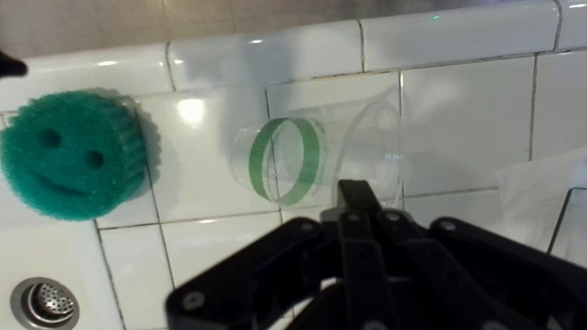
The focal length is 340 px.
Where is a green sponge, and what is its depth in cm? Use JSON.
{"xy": [74, 154], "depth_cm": 25.2}
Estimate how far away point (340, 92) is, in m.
0.280
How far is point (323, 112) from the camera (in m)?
0.284
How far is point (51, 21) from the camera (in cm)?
116.8
